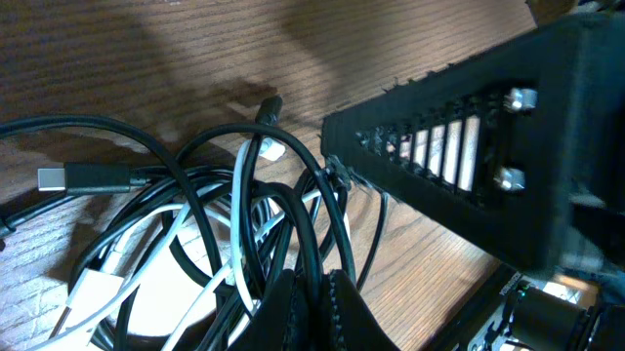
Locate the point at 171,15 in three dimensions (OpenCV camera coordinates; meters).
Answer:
(-0.060, -0.068, 0.132)

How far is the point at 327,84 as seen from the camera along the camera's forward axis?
0.611 feet

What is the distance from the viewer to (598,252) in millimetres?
78

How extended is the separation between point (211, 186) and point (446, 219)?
100 mm

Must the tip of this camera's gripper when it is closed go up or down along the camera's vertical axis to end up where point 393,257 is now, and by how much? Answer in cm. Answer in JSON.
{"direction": "down", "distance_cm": 3.3}

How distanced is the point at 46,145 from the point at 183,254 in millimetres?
66

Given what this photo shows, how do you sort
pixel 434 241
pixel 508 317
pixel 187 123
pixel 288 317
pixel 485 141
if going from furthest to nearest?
1. pixel 508 317
2. pixel 434 241
3. pixel 187 123
4. pixel 485 141
5. pixel 288 317

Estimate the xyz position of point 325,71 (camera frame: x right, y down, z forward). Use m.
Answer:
(0.006, -0.061, 0.184)

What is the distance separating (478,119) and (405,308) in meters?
0.240

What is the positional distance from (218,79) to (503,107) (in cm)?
11.9

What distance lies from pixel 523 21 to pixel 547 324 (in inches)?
12.23

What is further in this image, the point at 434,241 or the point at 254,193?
the point at 434,241

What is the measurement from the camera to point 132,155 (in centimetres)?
13.3

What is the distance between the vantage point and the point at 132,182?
125mm

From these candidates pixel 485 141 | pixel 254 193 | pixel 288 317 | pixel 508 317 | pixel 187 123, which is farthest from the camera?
pixel 508 317

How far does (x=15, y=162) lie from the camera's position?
11.2 cm

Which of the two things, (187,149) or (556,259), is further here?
(187,149)

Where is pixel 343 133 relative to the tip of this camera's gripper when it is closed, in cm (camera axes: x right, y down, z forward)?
(1.1, -4.9, 1.7)

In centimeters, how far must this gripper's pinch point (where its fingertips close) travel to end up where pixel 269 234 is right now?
5.6

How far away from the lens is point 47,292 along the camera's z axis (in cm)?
12.4

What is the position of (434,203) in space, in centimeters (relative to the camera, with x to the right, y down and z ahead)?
(3.6, 0.8, 9.5)

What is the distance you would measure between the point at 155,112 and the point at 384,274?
0.664 ft

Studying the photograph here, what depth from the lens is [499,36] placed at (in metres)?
0.293

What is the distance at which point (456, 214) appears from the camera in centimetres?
9.0

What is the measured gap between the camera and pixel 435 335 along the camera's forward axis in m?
0.327

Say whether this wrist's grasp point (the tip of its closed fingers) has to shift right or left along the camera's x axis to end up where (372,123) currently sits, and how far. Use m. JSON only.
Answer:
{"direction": "right", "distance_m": 0.020}
